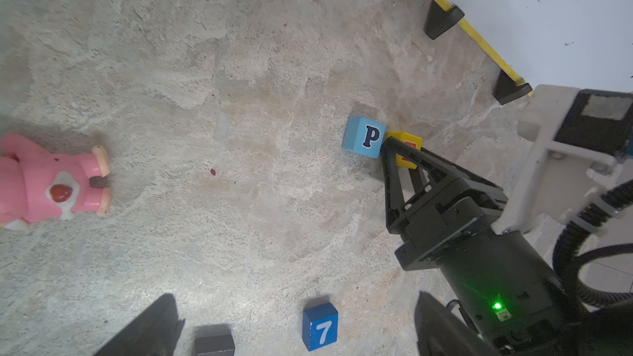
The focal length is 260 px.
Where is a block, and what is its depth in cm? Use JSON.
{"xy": [320, 317], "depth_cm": 22.8}
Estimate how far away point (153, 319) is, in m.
0.078
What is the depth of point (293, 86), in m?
0.202
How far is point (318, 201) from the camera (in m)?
0.226
